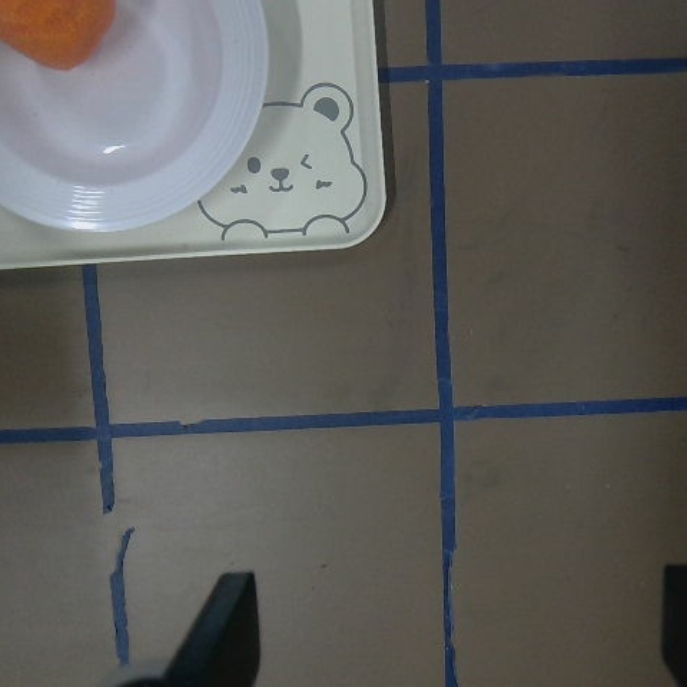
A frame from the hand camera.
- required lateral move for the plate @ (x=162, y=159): left
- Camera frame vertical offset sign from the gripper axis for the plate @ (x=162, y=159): up
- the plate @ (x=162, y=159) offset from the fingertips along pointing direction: 30.1 centimetres
